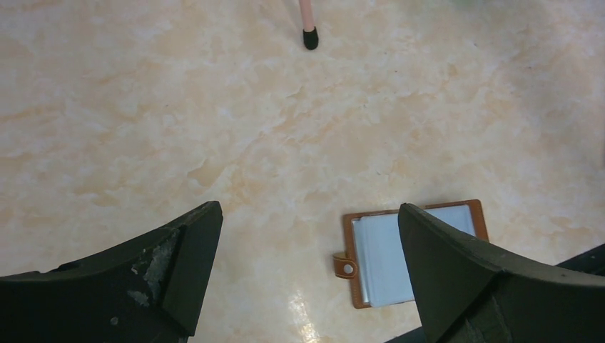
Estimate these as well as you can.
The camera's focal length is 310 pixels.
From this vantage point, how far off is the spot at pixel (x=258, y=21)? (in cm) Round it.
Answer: Close to 41 cm.
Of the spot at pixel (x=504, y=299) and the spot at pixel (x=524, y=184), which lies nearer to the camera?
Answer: It's the spot at pixel (x=504, y=299).
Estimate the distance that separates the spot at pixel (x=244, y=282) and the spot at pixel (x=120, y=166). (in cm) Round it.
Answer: Just about 19 cm.
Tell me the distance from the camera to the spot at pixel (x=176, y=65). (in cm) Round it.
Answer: The spot at pixel (x=176, y=65) sits about 38 cm away.
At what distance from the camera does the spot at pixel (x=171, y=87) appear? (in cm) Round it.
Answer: I'd say 37 cm.
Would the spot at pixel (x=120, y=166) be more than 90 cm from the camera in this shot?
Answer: No.
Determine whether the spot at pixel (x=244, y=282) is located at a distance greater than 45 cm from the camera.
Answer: No.
